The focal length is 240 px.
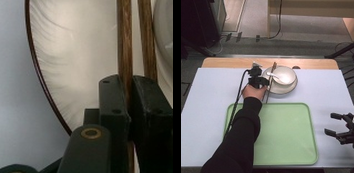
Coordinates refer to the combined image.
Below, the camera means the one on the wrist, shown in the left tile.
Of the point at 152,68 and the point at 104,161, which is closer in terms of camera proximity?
the point at 104,161

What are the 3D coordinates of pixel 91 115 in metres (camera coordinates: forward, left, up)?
(0.088, -0.002, -0.011)

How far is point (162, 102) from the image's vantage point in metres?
0.082

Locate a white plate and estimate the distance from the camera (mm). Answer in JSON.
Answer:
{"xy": [69, 50], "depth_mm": 129}

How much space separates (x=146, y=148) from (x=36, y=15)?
75 millimetres

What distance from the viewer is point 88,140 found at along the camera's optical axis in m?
0.069

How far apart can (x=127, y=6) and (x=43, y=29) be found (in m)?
0.042

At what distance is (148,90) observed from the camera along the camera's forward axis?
0.090 meters

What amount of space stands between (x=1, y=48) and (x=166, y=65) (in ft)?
0.268

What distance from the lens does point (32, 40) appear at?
99 mm

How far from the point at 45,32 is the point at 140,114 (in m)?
0.066

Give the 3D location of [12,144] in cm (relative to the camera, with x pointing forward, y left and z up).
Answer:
(11.6, 3.5, -2.8)

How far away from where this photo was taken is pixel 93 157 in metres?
0.062

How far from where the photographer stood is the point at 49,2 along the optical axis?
123mm

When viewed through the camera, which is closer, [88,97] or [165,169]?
[165,169]

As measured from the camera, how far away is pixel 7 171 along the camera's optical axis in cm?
6.2

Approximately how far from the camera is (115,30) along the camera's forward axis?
145 mm

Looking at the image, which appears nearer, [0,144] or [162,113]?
[162,113]
